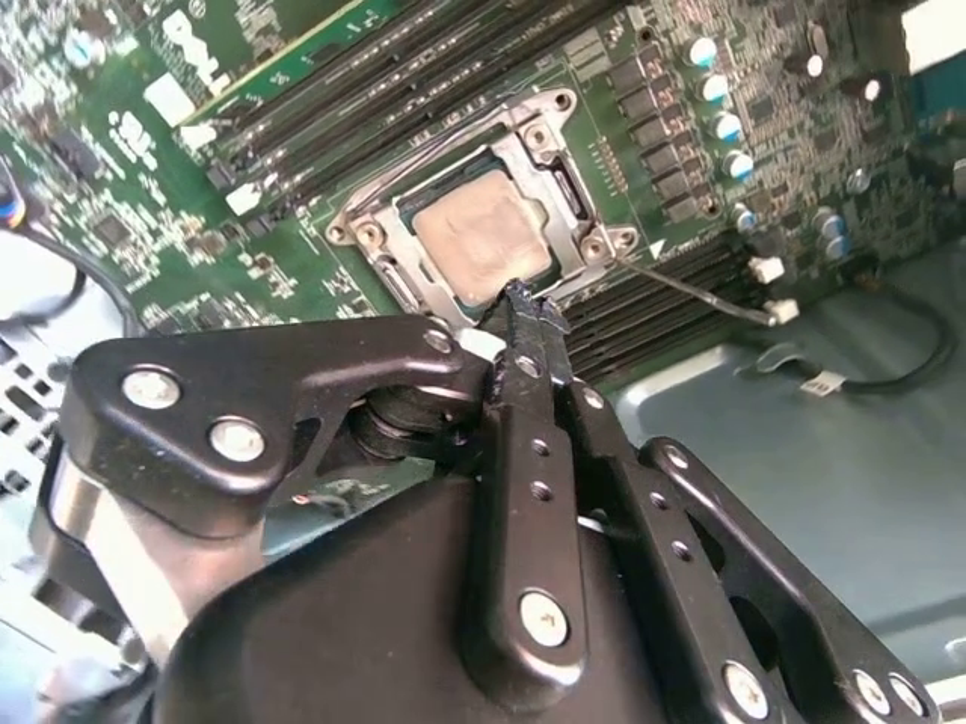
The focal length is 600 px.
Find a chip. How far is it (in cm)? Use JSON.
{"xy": [480, 233], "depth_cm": 21.8}
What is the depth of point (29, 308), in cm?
25.3
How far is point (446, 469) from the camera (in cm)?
11.2
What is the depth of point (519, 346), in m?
0.129
